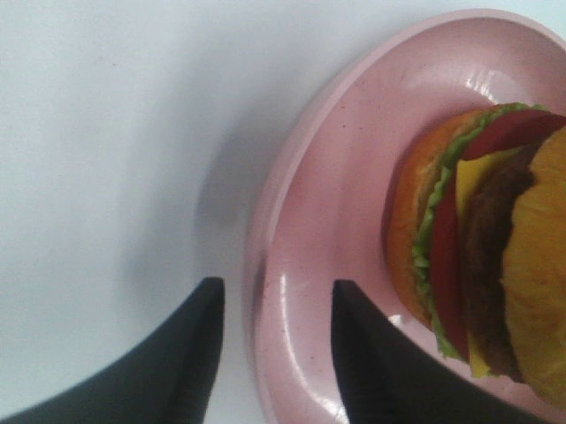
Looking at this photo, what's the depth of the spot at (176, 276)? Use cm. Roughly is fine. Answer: 15 centimetres
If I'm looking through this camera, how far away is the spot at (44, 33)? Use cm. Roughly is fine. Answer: 13 centimetres
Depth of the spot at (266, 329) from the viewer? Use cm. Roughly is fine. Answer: 16 centimetres
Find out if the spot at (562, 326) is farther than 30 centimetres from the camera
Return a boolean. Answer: False
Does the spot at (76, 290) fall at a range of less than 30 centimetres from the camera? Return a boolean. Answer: True
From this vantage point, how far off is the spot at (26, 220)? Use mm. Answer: 129 millimetres
